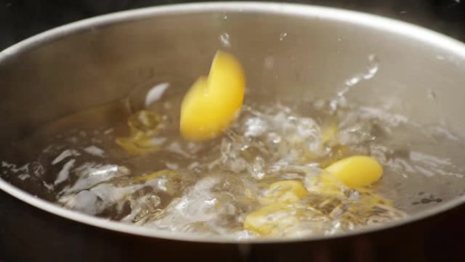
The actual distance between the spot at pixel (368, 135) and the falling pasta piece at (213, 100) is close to 6.4 cm.
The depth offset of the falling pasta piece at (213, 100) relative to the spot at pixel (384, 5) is -10.1 cm.
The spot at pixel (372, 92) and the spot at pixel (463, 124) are 4.4 cm apart.
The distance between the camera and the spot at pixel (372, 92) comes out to 43.9 cm.
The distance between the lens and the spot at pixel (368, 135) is 42.4 cm.
